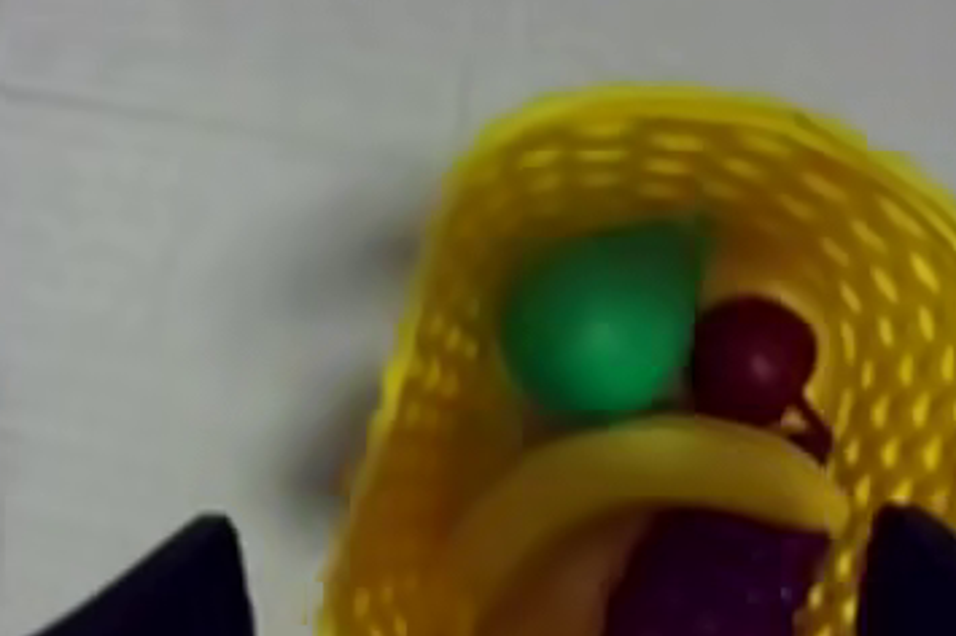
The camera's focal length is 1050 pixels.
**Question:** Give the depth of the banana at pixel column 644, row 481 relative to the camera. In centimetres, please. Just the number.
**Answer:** 33.1

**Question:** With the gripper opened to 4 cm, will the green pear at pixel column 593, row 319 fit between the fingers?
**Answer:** no

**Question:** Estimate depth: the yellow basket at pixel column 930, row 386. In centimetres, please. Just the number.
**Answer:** 33.7

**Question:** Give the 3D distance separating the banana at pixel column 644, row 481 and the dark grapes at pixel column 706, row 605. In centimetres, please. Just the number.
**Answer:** 4.5

